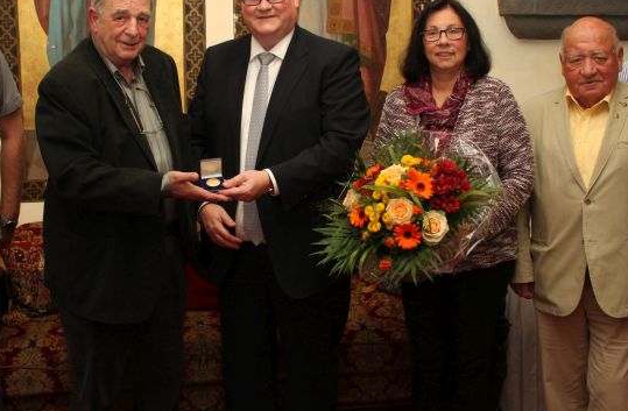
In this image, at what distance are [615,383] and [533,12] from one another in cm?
233

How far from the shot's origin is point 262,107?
2853 mm

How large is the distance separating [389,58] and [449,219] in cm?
209

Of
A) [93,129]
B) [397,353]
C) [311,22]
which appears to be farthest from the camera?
[311,22]

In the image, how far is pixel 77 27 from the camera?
417 cm

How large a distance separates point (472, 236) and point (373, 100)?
200cm

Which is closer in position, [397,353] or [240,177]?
[240,177]

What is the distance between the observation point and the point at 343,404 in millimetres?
3578

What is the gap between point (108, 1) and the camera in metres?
2.61

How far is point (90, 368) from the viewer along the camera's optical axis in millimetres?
2802

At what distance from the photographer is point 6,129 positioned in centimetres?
307

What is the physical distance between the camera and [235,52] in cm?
295

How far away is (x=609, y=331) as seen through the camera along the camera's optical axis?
112 inches

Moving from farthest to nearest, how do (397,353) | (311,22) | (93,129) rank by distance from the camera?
(311,22) → (397,353) → (93,129)

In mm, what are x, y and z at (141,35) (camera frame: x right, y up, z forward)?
(-586, 578, 2677)

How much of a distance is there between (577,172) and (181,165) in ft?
4.59

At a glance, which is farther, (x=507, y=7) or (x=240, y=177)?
(x=507, y=7)

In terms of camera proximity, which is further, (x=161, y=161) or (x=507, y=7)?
(x=507, y=7)

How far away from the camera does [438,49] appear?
9.38ft

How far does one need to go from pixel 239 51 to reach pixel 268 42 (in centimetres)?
15

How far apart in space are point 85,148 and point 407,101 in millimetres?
1160

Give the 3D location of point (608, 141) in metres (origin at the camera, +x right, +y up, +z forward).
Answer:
(1.01, 0.22, 2.76)

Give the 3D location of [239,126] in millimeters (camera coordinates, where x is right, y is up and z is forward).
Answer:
(-271, 287, 2865)
